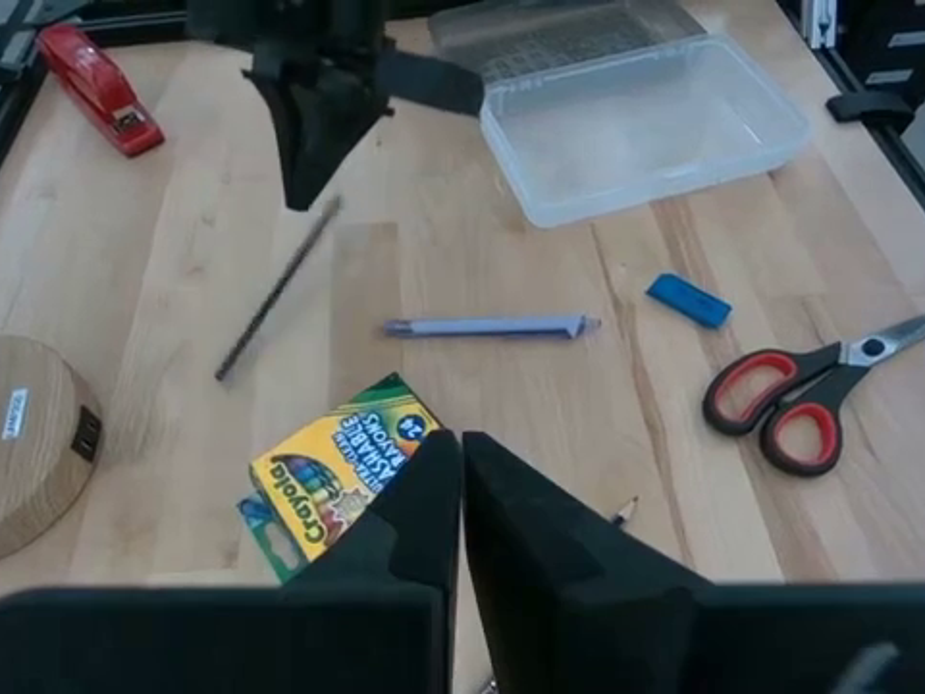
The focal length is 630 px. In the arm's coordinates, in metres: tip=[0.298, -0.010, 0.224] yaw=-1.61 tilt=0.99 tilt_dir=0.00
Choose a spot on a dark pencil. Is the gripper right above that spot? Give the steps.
Dark pencil: pixel (303, 251)
Spot straight below the gripper: (459, 682)
Gap right in the picture: about -0.098 m
Gap up in the picture: about 0.280 m
Picture right, in the arm's axes = (cos(yaw), sin(yaw)) = (cos(-1.61), sin(-1.61)) = (-0.039, -0.999)
Picture up, in the arm's axes = (-sin(yaw), cos(yaw)) = (0.999, -0.039)
Move = gap right * picture right + gap up * picture up = -0.098 * (-0.039, -0.999) + 0.280 * (0.999, -0.039) = (0.284, 0.087) m
Goal = tip + move = (0.298, -0.010) + (0.284, 0.087) = (0.582, 0.077) m
Distance to move = sqrt(0.284^2 + 0.087^2) = 0.297 m
Lined up (within 0.02 m)? 0.297 >= 0.02, so no
